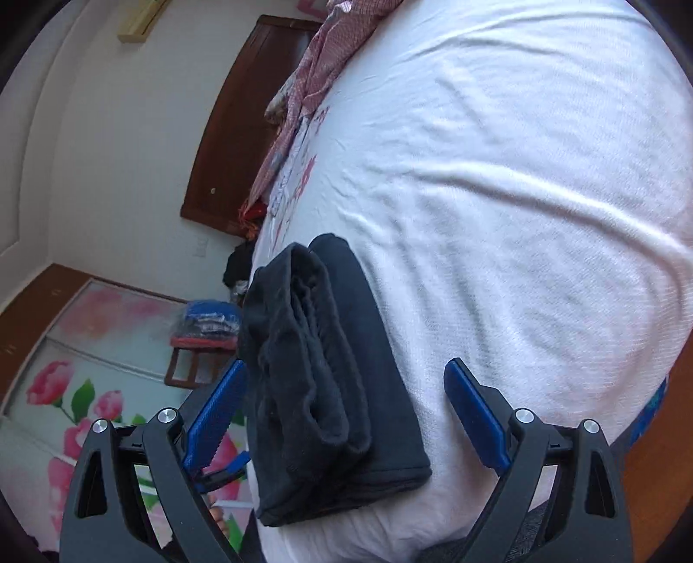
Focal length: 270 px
Of the surface at (186, 147) and the sheet at (520, 217), the one with the larger depth is the surface at (186, 147).
Between the surface at (181, 119) and the surface at (490, 451), the one that lies farther from the camera is the surface at (181, 119).
The range from the camera to the surface at (191, 338) is 1.33 m.
